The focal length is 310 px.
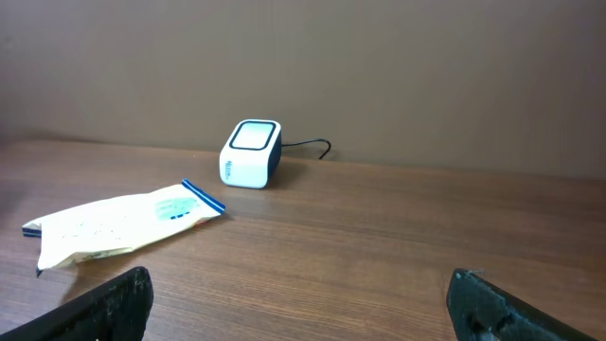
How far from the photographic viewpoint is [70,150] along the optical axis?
2.372ft

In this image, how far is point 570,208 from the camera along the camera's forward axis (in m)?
0.453

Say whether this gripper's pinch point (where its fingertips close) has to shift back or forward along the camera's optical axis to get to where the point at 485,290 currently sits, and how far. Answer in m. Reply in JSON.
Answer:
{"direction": "back", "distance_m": 0.018}

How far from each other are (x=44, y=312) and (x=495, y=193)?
615 millimetres

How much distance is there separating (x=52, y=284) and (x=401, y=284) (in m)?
0.386

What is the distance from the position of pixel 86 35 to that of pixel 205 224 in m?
0.539

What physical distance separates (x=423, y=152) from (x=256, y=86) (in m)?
0.354

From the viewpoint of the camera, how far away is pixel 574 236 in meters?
0.396

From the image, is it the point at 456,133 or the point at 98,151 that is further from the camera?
the point at 98,151

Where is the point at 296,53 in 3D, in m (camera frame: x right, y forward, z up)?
(-0.006, 0.571, 0.215)

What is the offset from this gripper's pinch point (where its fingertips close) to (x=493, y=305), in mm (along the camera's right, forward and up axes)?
(47, -21, 2)

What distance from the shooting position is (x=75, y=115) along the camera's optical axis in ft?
2.481

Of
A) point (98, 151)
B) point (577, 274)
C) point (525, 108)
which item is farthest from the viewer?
point (98, 151)

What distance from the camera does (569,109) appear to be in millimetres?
504

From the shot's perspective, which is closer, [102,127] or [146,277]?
[146,277]

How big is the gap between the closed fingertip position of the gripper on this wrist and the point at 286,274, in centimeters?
26.7

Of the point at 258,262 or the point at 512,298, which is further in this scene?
the point at 258,262

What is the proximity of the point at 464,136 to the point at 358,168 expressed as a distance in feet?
0.659

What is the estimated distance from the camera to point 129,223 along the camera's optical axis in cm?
39.6

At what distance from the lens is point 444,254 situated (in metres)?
0.372

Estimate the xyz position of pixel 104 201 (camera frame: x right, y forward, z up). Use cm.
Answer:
(-27.2, 42.4, -4.4)

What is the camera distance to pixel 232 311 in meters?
0.304

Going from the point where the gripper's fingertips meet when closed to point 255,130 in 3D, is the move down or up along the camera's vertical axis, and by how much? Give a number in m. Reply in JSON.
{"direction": "up", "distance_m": 0.106}

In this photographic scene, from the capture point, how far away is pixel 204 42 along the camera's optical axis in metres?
0.602

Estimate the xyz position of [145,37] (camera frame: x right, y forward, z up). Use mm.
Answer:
(-319, 627, 271)

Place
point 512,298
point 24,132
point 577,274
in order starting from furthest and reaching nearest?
point 24,132, point 577,274, point 512,298

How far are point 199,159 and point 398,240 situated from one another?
0.438 meters
